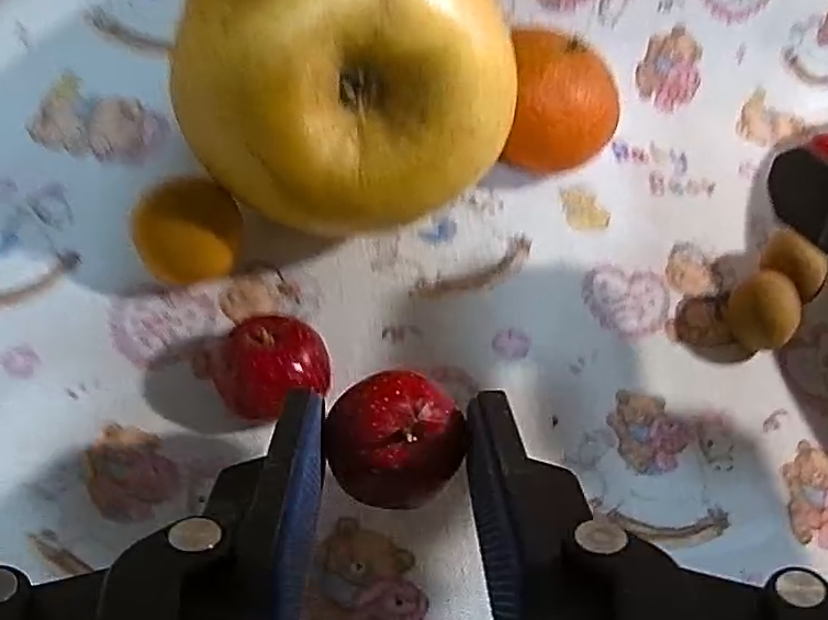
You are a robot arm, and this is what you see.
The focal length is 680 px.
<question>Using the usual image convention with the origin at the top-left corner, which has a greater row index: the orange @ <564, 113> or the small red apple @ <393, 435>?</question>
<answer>the small red apple</answer>
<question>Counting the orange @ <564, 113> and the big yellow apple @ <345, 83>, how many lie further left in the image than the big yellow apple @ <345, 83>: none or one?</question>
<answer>none</answer>
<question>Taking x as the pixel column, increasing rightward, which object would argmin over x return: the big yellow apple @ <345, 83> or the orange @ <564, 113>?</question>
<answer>the big yellow apple</answer>
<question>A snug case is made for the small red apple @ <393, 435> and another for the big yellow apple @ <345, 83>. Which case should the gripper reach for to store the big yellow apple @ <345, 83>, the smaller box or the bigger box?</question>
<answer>the bigger box</answer>
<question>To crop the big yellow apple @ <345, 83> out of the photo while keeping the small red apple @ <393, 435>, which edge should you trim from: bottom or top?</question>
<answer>top</answer>
